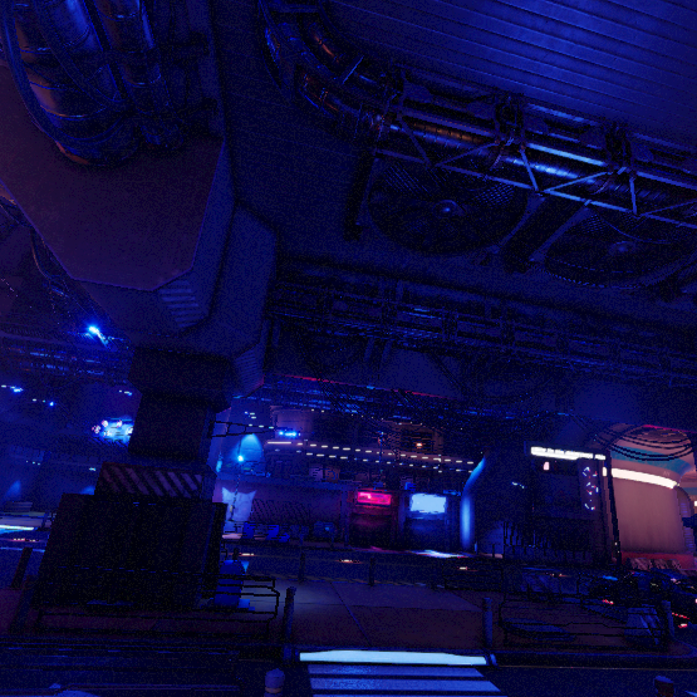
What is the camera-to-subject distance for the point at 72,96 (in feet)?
29.3

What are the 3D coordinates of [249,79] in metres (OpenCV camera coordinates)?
(-2.41, -6.57, 10.31)

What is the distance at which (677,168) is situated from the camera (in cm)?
865

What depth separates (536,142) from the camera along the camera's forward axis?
7.98 metres

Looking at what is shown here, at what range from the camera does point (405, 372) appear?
62.3 feet

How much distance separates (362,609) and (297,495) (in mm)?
24002

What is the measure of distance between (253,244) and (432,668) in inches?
531

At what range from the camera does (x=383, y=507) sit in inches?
1399

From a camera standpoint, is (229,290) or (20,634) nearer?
(20,634)

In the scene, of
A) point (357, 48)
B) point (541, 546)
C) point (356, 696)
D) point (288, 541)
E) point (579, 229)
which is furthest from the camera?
point (541, 546)

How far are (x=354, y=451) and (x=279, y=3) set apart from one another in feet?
125

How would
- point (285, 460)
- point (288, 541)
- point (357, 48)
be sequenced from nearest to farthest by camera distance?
point (357, 48)
point (288, 541)
point (285, 460)

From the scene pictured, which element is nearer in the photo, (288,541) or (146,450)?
(146,450)

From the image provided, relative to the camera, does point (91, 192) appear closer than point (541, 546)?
Yes

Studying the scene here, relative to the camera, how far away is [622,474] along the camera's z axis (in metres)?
37.1

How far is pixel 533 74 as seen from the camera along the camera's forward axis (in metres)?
9.35

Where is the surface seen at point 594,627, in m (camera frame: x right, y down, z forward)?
(7.93, 8.99, 12.20)

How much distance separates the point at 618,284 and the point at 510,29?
32.6ft

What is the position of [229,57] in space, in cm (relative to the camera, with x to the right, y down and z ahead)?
(-277, -678, 986)

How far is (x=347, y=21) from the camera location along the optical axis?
8.86 meters

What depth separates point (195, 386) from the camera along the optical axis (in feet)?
44.2

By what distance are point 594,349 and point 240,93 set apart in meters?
15.9

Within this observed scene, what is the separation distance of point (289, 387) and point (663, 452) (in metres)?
36.1
